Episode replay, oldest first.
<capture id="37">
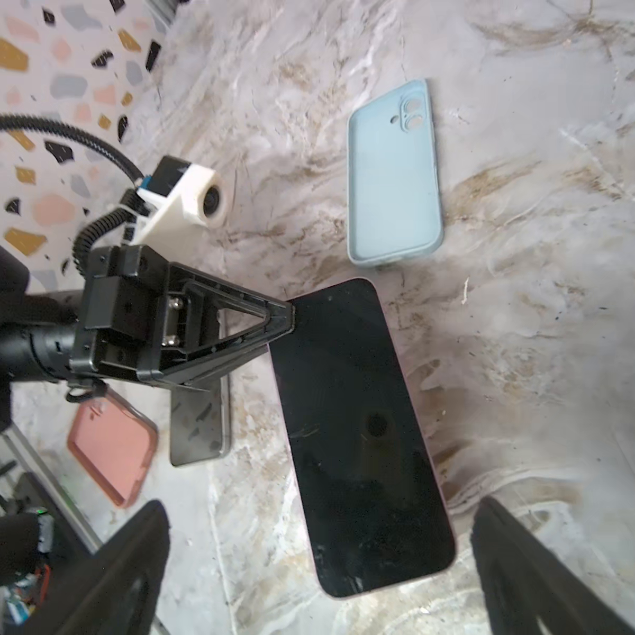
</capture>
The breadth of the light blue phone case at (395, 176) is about eight centimetres.
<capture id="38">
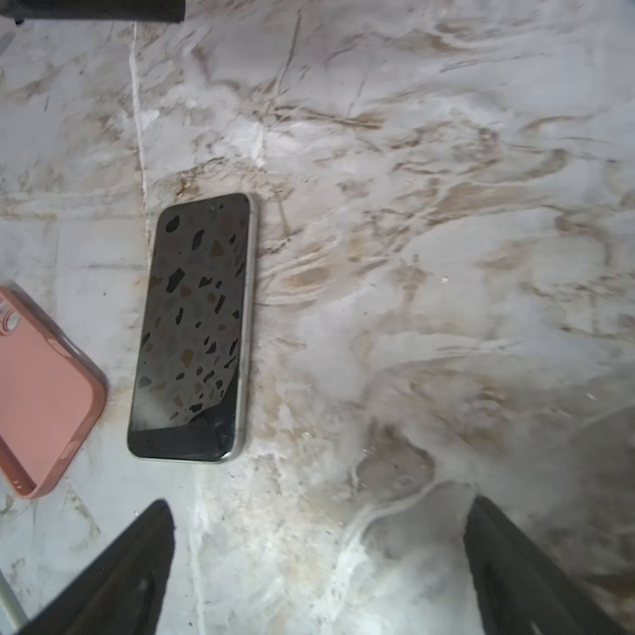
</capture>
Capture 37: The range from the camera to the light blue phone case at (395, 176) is twenty-nine centimetres.
